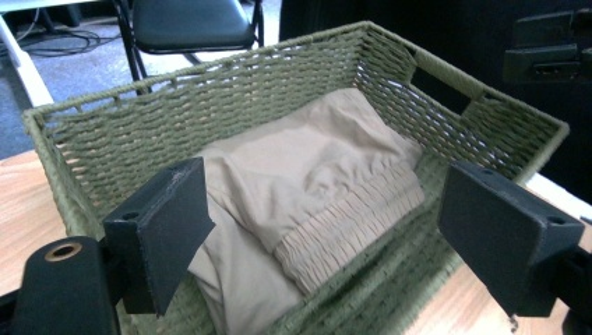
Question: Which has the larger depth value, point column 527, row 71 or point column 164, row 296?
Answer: point column 527, row 71

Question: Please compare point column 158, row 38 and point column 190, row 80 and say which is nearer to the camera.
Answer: point column 190, row 80

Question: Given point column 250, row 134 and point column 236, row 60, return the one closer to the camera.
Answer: point column 236, row 60

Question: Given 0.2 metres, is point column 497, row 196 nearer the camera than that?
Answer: yes

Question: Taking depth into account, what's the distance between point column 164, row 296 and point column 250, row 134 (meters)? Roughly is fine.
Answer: 0.29 metres

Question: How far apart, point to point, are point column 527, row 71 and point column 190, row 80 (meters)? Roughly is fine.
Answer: 0.27 metres

